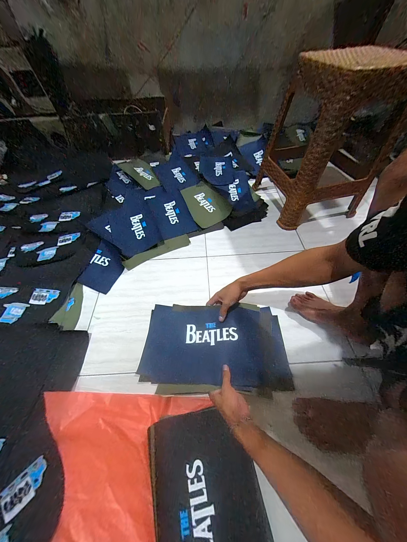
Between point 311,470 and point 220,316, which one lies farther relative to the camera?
point 220,316

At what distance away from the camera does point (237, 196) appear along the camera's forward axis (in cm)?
94.7

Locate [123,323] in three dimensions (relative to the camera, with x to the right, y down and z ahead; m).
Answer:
(-0.263, 0.172, 0.589)

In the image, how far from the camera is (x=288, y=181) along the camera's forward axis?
0.732 metres

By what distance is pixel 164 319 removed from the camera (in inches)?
22.96

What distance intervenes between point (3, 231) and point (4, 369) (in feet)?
2.340

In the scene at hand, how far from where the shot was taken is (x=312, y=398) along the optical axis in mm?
453

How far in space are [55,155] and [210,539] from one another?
6.277 feet

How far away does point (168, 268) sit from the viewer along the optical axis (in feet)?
2.300

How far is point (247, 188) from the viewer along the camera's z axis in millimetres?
969

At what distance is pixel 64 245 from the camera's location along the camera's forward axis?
2.622 ft

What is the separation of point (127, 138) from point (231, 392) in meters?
1.411

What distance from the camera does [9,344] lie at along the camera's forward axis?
22.05 inches

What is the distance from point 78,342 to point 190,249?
49.7 centimetres

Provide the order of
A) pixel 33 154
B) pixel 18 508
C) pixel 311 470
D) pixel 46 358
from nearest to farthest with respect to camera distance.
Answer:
pixel 311 470 → pixel 18 508 → pixel 46 358 → pixel 33 154

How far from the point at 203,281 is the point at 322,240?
1.765 ft

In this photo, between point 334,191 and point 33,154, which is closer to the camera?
point 334,191

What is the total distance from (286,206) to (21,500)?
1.127 metres

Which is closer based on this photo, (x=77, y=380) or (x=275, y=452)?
(x=275, y=452)

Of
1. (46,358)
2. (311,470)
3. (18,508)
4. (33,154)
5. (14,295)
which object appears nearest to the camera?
(311,470)

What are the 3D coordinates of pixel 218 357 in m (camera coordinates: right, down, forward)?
(0.041, 0.235, 0.484)

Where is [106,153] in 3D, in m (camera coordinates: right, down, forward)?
(-0.652, -0.789, 1.196)

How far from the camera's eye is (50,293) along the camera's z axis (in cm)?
64.8
